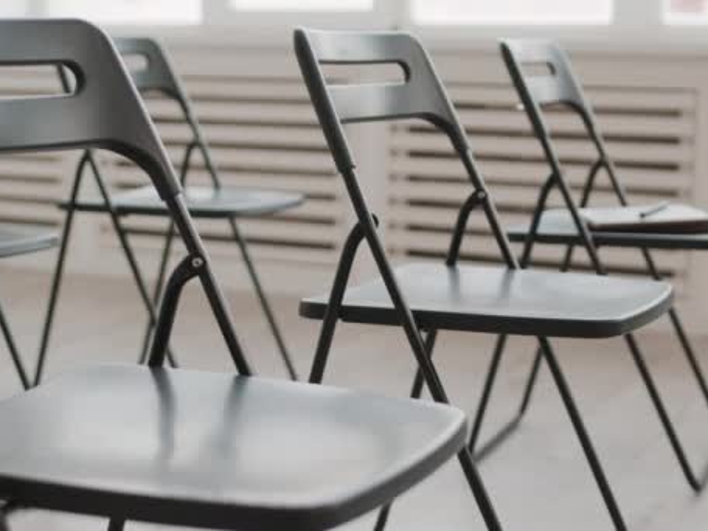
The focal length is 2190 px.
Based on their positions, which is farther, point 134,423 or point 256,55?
point 256,55

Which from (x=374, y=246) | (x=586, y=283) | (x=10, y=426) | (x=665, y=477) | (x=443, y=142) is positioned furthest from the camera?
(x=443, y=142)

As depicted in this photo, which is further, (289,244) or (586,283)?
(289,244)

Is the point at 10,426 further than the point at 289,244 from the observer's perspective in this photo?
No

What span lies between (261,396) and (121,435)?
0.85ft

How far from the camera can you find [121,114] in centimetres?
252

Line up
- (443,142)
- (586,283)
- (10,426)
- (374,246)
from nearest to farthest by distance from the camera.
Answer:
(10,426), (374,246), (586,283), (443,142)

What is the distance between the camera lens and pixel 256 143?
24.8ft

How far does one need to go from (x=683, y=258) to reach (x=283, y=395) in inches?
174

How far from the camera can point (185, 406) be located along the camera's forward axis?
226cm

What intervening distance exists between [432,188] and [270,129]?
70 centimetres

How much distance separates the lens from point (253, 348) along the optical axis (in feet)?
20.2

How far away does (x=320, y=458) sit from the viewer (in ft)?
6.48

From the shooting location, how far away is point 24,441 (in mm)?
2040

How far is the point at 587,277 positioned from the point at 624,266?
3.19 m

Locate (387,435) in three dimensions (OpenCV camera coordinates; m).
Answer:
(0.03, 0.16, 2.10)

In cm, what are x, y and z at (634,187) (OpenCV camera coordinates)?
(85, -24, 667)

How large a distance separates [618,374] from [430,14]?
2.03 m

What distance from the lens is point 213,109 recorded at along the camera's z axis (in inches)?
299

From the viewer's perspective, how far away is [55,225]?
324 inches

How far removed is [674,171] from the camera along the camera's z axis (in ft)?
21.7

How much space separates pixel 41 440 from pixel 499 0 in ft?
17.5

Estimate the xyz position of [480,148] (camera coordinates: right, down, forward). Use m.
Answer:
(0.40, -0.37, 6.96)
